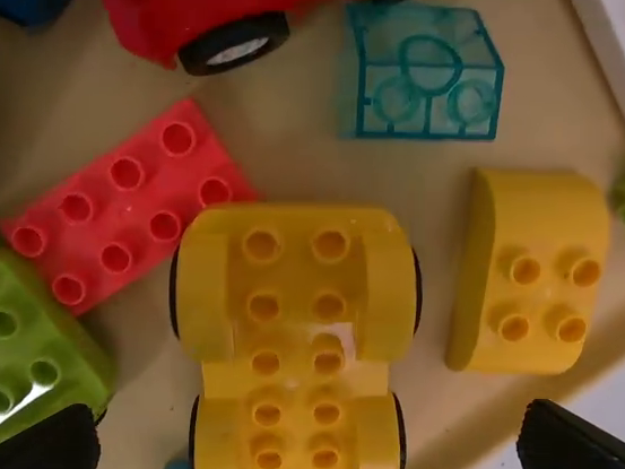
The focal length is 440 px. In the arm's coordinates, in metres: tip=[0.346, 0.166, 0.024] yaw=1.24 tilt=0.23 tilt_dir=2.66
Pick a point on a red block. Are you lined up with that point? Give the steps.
Red block: pixel (130, 200)
Spot straight below the gripper: (306, 374)
Gap right in the picture ≈ -0.046 m
Gap up in the picture ≈ 0.045 m
Picture right, in the arm's axes = (cos(yaw), sin(yaw)) = (cos(1.24), sin(1.24)) = (0.325, 0.946)
Picture up, in the arm's axes = (-sin(yaw), cos(yaw)) = (-0.946, 0.325)
Move = gap right * picture right + gap up * picture up = -0.046 * (0.325, 0.946) + 0.045 * (-0.946, 0.325) = (-0.058, -0.029) m
Goal = tip + move = (0.346, 0.166) + (-0.058, -0.029) = (0.288, 0.137) m
Length of the move = sqrt((-0.058)^2 + (-0.029)^2) = 0.065 m
Lined up (within 0.02 m)? 0.065 >= 0.02, so no
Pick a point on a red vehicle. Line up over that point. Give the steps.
Red vehicle: pixel (191, 26)
Spot straight below the gripper: (306, 374)
Gap right in the picture ≈ -0.023 m
Gap up in the picture ≈ 0.083 m
Picture right, in the arm's axes = (cos(yaw), sin(yaw)) = (cos(1.24), sin(1.24)) = (0.325, 0.946)
Picture up, in the arm's axes = (-sin(yaw), cos(yaw)) = (-0.946, 0.325)
Move = gap right * picture right + gap up * picture up = -0.023 * (0.325, 0.946) + 0.083 * (-0.946, 0.325) = (-0.086, 0.005) m
Goal = tip + move = (0.346, 0.166) + (-0.086, 0.005) = (0.260, 0.171) m
Length of the move = sqrt((-0.086)^2 + 0.005^2) = 0.086 m
Lined up before the move (within 0.02 m)? 0.086 >= 0.02, so no
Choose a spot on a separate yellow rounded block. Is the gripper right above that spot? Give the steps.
Separate yellow rounded block: pixel (546, 269)
Spot straight below the gripper: (306, 374)
Gap right in the picture ≈ 0.065 m
Gap up in the picture ≈ 0.027 m
Picture right, in the arm's axes = (cos(yaw), sin(yaw)) = (cos(1.24), sin(1.24)) = (0.325, 0.946)
Picture up, in the arm's axes = (-sin(yaw), cos(yaw)) = (-0.946, 0.325)
Move = gap right * picture right + gap up * picture up = 0.065 * (0.325, 0.946) + 0.027 * (-0.946, 0.325) = (-0.004, 0.070) m
Goal = tip + move = (0.346, 0.166) + (-0.004, 0.070) = (0.342, 0.236) m
Length of the move = sqrt((-0.004)^2 + 0.070^2) = 0.070 m
Lined up (within 0.02 m)? 0.070 >= 0.02, so no
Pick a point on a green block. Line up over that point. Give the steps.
Green block: pixel (10, 354)
Spot straight below the gripper: (306, 374)
Gap right in the picture ≈ -0.078 m
Gap up in the picture ≈ 0.007 m
Picture right, in the arm's axes = (cos(yaw), sin(yaw)) = (cos(1.24), sin(1.24)) = (0.325, 0.946)
Picture up, in the arm's axes = (-sin(yaw), cos(yaw)) = (-0.946, 0.325)
Move = gap right * picture right + gap up * picture up = -0.078 * (0.325, 0.946) + 0.007 * (-0.946, 0.325) = (-0.032, -0.072) m
Goal = tip + move = (0.346, 0.166) + (-0.032, -0.072) = (0.314, 0.094) m
Length of the move = sqrt((-0.032)^2 + (-0.072)^2) = 0.079 m
Lined up before the move (within 0.02 m)? 0.079 >= 0.02, so no
